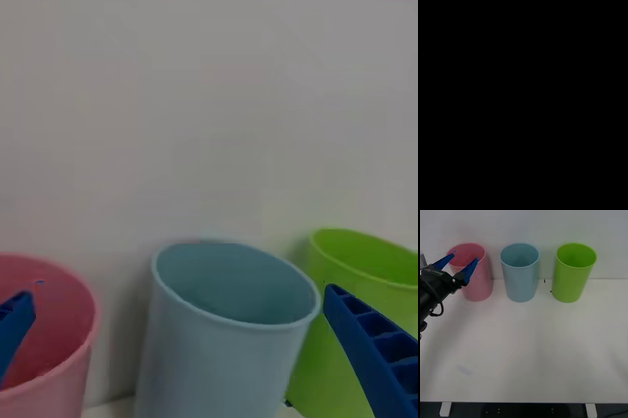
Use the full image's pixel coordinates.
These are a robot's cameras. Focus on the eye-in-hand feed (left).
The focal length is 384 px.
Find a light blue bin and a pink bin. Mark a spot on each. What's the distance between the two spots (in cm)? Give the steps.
Light blue bin: pixel (218, 346), depth ≈ 31.3 cm
Pink bin: pixel (37, 364), depth ≈ 36.1 cm
Difference in the image plane ≈ 17.2 cm
Depth difference = 36.1 - 31.3 = 4.8 cm
Total distance = √(difference in the image plane² + depth difference²) = √(17.2² + 4.8²) = 17.9 cm
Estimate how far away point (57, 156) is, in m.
0.35
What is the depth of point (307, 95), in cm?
46.5
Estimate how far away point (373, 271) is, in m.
0.56
